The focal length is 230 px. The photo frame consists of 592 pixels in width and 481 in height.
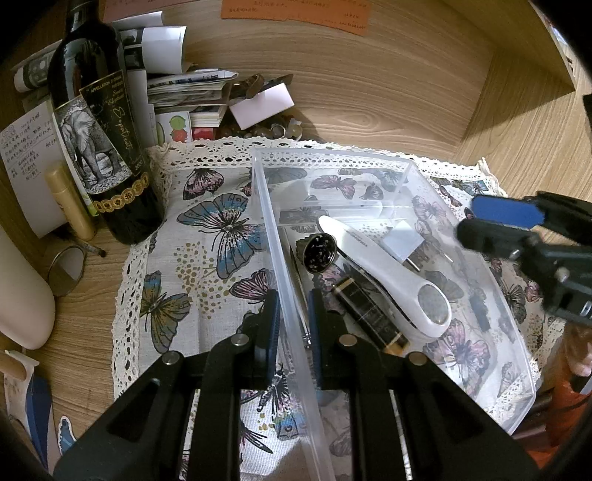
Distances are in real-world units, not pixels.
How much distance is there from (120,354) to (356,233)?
0.223 meters

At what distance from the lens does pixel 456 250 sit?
0.167 m

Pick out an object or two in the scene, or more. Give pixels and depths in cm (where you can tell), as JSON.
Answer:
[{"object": "wine bottle", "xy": [93, 111]}, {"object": "desk", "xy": [370, 104], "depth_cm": 32.3}, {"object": "woven cloth mat", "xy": [207, 237], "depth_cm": 19.9}]

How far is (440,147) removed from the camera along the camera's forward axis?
1.350ft

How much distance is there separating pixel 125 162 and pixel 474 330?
358 millimetres

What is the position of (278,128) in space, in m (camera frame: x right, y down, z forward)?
(-0.022, -0.135, 0.254)

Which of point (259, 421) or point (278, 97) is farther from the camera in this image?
point (278, 97)

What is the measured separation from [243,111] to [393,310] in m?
0.256

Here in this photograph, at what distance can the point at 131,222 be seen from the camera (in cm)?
17.4

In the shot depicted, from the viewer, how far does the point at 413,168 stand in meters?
0.202

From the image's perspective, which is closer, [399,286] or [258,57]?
[399,286]

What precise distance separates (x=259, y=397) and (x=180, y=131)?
0.247 m

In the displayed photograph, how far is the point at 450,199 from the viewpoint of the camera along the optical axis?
30.8 cm

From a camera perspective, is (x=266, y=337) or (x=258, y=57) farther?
(x=258, y=57)

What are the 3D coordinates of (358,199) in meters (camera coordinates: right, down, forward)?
(0.067, -0.042, 0.235)

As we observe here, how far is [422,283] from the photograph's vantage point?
0.507ft

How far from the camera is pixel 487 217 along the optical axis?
0.115 metres

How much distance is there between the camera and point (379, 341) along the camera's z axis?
148mm
